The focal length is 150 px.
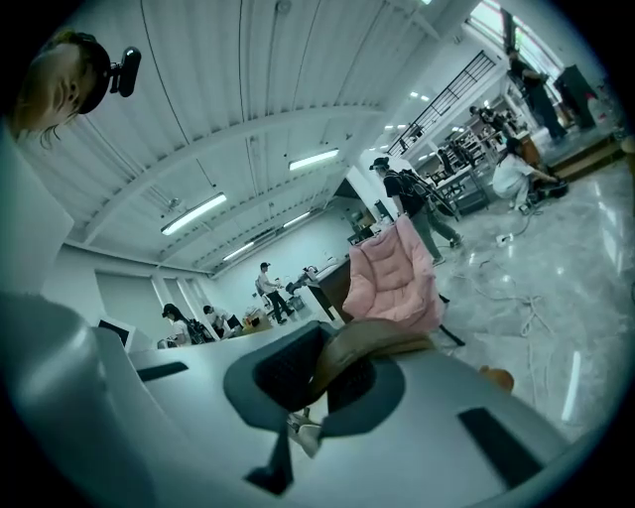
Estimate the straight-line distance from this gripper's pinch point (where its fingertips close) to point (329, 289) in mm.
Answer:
1408

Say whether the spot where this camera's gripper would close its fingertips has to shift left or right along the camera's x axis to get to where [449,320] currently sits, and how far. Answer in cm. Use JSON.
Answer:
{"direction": "right", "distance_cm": 102.2}

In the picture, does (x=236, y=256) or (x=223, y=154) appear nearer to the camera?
(x=223, y=154)

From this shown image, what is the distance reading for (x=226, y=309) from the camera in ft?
14.210

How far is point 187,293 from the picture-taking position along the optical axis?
3221mm

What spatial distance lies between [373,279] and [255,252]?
4374 mm

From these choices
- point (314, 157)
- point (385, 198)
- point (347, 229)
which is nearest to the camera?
point (314, 157)

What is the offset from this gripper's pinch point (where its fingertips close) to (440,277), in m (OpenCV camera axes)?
(1.420, 0.249, 1.349)

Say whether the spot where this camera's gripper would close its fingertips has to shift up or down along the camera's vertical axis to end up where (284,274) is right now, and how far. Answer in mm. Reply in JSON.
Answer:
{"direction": "down", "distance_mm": 685}

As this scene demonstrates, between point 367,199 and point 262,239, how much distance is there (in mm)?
3647

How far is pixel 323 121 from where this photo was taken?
2.177 m

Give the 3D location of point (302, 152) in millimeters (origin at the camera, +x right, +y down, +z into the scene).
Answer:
(-341, -2027, 2724)

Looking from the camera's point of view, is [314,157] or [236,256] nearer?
[314,157]

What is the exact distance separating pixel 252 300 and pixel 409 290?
472.3 cm

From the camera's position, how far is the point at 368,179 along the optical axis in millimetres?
3745

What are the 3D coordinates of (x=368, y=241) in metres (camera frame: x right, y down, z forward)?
(0.466, -0.092, 1.361)

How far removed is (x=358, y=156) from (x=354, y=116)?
126.4 cm

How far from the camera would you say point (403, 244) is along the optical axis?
3.650ft

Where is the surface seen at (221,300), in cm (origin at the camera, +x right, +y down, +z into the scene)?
(-324.6, 163.1, 437.2)

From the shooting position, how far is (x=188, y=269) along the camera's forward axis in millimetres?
3568

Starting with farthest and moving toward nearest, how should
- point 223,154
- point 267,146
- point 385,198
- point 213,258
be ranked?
point 213,258 > point 385,198 > point 267,146 > point 223,154

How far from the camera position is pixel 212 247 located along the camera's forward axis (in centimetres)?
401.1

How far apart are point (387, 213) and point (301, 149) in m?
2.797

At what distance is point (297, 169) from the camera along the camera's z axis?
126.09 inches

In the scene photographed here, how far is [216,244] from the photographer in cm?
400.5

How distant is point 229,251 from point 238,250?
11.53 inches

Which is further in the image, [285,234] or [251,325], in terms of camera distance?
[285,234]
